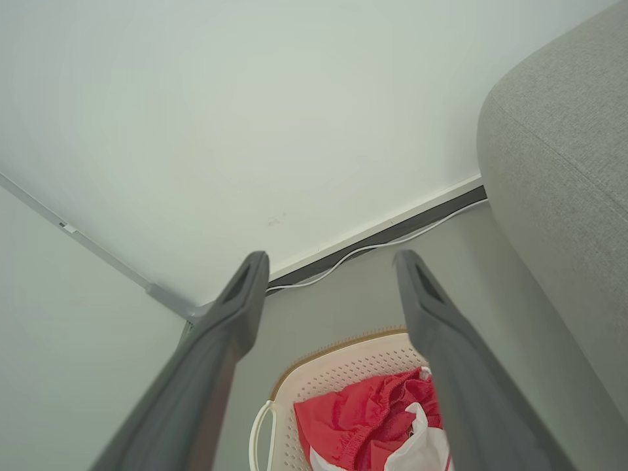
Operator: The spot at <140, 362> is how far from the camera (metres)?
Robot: 0.738 m.
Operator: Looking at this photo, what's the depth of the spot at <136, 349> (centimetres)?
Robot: 74.3 cm.
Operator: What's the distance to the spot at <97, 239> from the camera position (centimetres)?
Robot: 76.6 cm.
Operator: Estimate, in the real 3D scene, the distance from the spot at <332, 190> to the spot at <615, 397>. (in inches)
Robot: 20.8 in.
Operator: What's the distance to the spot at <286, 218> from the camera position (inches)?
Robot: 28.8 in.
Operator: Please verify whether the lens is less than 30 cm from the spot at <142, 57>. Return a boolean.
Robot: False
